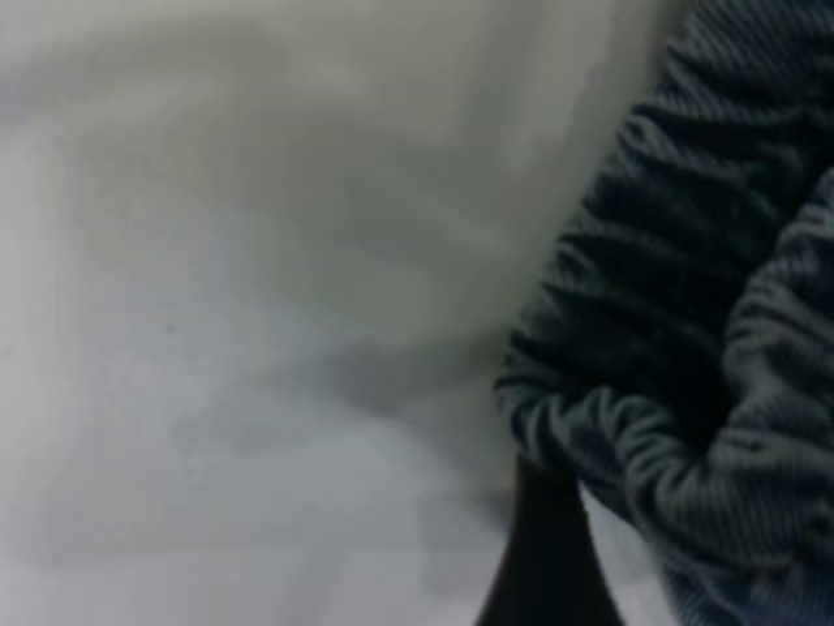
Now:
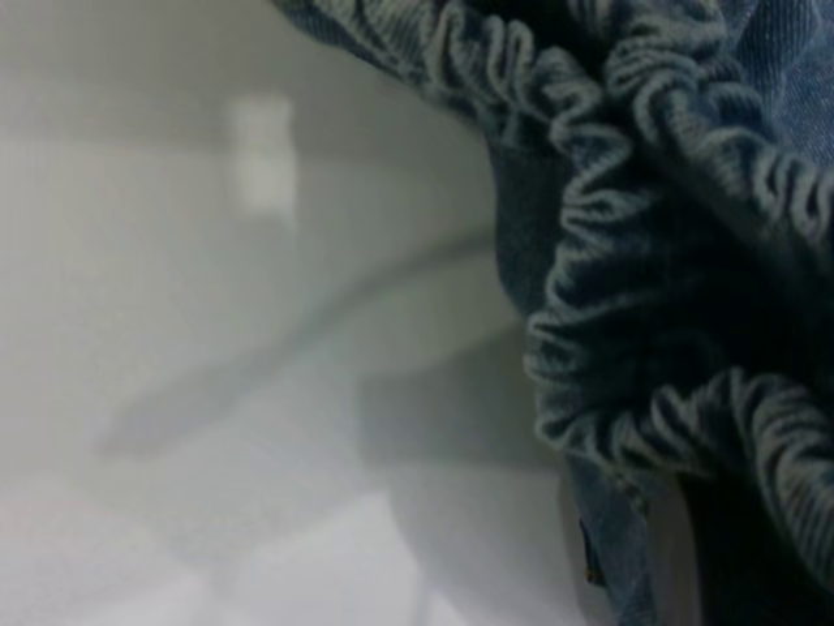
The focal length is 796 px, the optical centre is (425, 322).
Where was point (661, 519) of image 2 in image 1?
on the gripper
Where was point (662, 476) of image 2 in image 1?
on the gripper
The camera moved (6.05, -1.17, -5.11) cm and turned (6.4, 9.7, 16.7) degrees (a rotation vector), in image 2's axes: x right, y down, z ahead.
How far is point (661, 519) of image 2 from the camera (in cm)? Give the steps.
In image 1: it moves with the camera, so can't triangulate
Depth ≈ 11.9 cm
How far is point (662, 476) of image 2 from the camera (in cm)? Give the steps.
In image 1: it moves with the camera, so can't triangulate
Depth ≈ 12.1 cm
